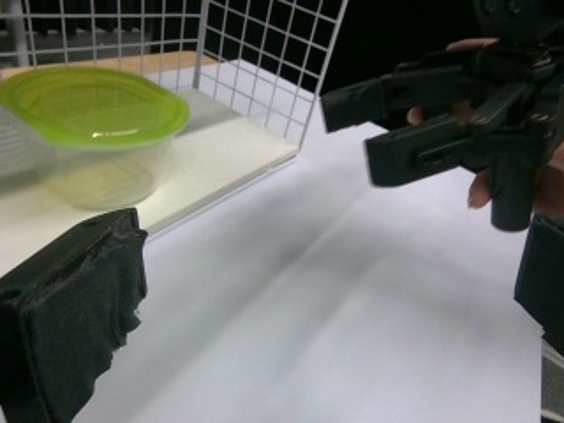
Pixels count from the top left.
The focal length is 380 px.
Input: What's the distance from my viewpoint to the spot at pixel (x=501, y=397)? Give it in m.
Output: 0.238
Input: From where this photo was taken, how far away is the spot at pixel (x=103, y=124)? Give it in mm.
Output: 227
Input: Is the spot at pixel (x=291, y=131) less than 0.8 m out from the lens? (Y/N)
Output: Y
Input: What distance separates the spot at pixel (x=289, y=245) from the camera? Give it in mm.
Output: 301
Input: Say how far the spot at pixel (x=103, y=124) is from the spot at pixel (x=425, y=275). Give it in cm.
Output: 26.3
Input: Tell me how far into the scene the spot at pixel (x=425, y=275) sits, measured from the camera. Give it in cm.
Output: 31.5
